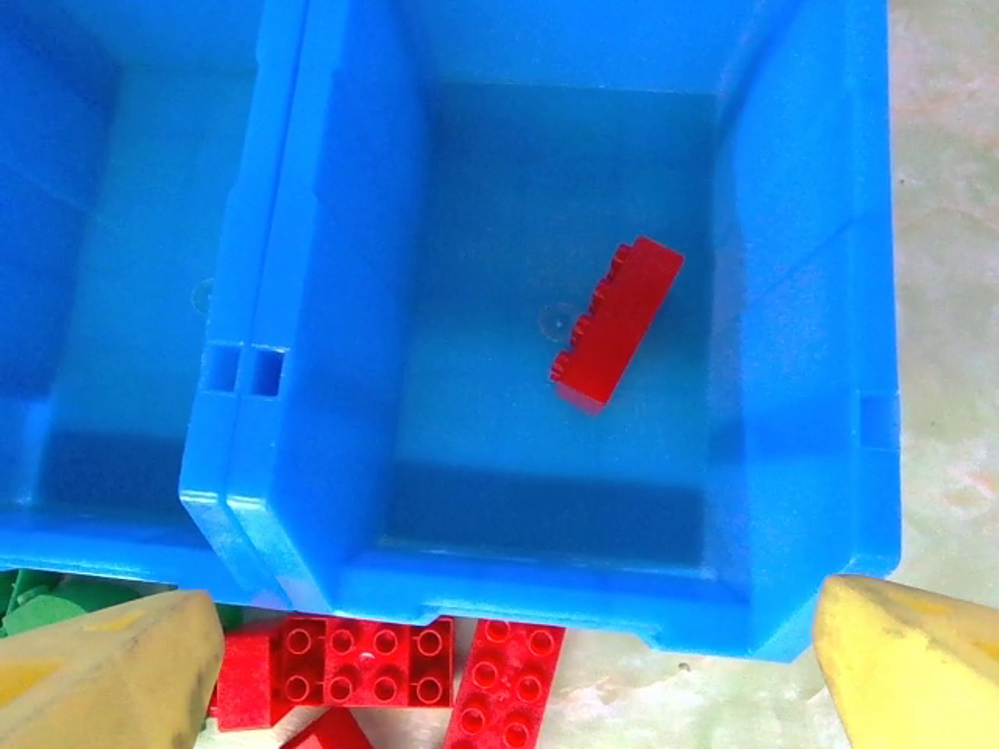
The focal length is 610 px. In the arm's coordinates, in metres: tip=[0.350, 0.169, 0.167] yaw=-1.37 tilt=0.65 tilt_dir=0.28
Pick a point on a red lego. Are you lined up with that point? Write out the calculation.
Red lego: pixel (617, 320)
Where the gripper would land if it went straight down: (539, 549)
Offset right in the image ~ 0.032 m
Offset up in the image ~ 0.083 m
Image right, in the arm's axes = (cos(yaw), sin(yaw)) = (cos(-1.37), sin(-1.37)) = (0.199, -0.980)
Image up, in the arm's axes = (-sin(yaw), cos(yaw)) = (0.980, 0.199)
Move = offset right * image right + offset up * image up = 0.032 * (0.199, -0.980) + 0.083 * (0.980, 0.199) = (0.088, -0.015) m
Goal = tip + move = (0.350, 0.169) + (0.088, -0.015) = (0.438, 0.154) m
Distance to move = sqrt(0.088**2 + (-0.015)**2) = 0.089 m
Lined up (within 0.02 m)? 0.089 >= 0.02, so no
